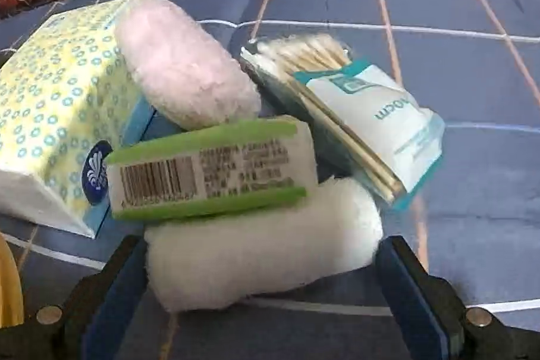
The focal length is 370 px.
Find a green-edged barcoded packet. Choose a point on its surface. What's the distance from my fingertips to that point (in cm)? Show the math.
Where the fingertips would meet: pixel (265, 244), depth: about 12.9 cm
Green-edged barcoded packet: pixel (210, 175), depth: about 10.9 cm
Ahead = object depth - fingertip depth = 10.9 - 12.9 = -2.0 cm
Right of the fingertips: about -1.6 cm
Down from the fingertips: about -2.7 cm
Distance = sqrt(ahead^2 + right^2 + down^2) = sqrt((-2.0)^2 + (-1.6)^2 + (-2.7)^2) = 3.7 cm
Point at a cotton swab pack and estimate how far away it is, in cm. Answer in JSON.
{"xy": [317, 74], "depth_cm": 14.3}
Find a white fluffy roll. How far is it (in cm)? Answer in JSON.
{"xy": [264, 252], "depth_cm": 11.0}
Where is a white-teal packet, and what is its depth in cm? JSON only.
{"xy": [383, 115], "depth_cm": 11.7}
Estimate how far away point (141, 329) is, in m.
0.119
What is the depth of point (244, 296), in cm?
11.5
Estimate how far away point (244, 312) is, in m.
0.121
